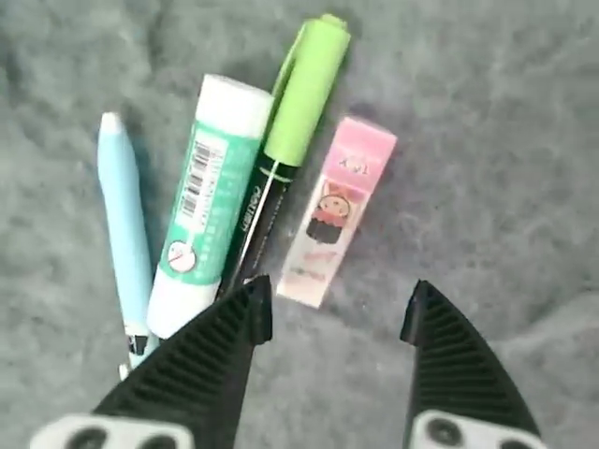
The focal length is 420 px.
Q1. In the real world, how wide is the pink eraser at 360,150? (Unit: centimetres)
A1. 1.6 centimetres or so.

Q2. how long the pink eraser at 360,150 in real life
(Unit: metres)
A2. Around 0.060 metres long.

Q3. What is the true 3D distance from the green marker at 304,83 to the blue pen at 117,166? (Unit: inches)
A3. Straight line: 2.4 inches.

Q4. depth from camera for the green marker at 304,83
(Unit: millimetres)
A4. 115 millimetres.

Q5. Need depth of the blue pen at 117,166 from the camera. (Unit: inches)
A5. Looks like 4.9 inches.

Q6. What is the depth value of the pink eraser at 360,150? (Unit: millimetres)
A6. Maybe 118 millimetres.

